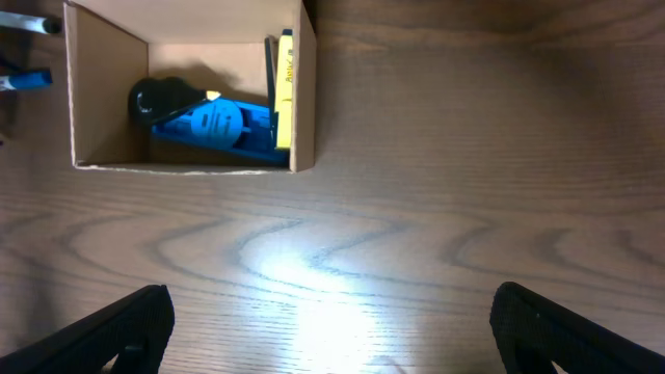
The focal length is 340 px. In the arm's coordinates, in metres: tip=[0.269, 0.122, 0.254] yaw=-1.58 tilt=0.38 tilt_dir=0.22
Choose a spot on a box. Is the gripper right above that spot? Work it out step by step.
Box: at (192, 39)
Where the gripper would land: (354, 204)
Gap right in the picture ≈ -0.169 m
Gap up in the picture ≈ 0.171 m
Picture right, in the arm's axes = (cos(yaw), sin(yaw)) = (cos(-1.58), sin(-1.58)) = (-0.009, -1.000)
Picture up, in the arm's axes = (-sin(yaw), cos(yaw)) = (1.000, -0.009)
Move = gap right · picture right + gap up · picture up = -0.169 · (-0.009, -1.000) + 0.171 · (1.000, -0.009) = (0.173, 0.167) m
Goal = tip + move = (0.269, 0.122) + (0.173, 0.167) = (0.442, 0.289) m
Distance to move = √(0.173² + 0.167²) = 0.240 m
Lined up (within 0.02 m)? 0.240 ≥ 0.02, so no
